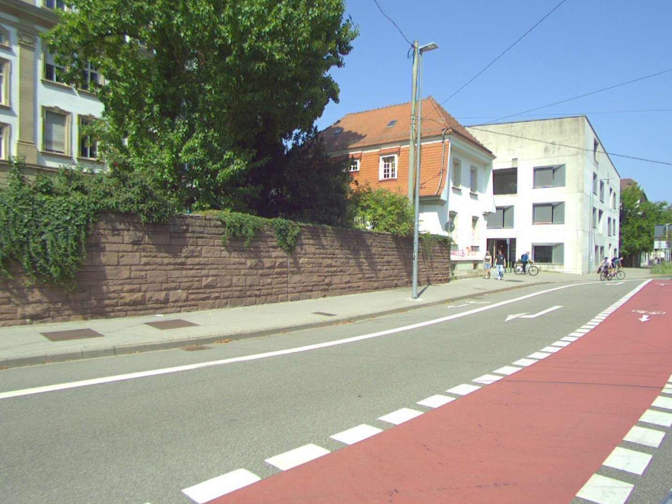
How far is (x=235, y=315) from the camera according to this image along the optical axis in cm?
1117

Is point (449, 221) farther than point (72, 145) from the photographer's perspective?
No

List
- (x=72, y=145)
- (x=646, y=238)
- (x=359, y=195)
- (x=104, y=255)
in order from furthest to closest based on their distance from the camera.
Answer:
(x=646, y=238), (x=72, y=145), (x=359, y=195), (x=104, y=255)

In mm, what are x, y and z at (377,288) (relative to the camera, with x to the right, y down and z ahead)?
(1631, 1400, 19074)

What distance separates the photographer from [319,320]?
11.2 metres

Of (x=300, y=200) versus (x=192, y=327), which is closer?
(x=192, y=327)

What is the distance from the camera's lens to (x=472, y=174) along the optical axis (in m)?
30.7

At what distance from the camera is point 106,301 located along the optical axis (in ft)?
33.1

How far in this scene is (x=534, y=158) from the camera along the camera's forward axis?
45.1 m

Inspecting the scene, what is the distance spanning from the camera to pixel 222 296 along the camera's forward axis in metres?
12.5

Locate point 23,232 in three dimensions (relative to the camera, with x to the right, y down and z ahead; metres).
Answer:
(-6.06, -0.37, 8.78)

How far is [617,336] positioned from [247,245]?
8.91m

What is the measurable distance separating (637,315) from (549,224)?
111ft

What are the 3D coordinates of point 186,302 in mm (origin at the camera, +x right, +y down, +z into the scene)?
(-3778, 1211, 11572)

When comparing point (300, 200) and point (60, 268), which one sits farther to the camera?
point (300, 200)

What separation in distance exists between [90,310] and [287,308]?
484cm

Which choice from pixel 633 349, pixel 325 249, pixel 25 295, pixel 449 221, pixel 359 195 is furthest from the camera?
pixel 449 221

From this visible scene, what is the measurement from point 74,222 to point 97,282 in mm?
1347

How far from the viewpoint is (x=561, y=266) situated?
4369 cm

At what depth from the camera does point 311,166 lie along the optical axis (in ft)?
60.6

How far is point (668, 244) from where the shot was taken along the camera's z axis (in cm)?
6366

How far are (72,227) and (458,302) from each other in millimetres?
12031

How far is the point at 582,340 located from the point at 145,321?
8692 mm
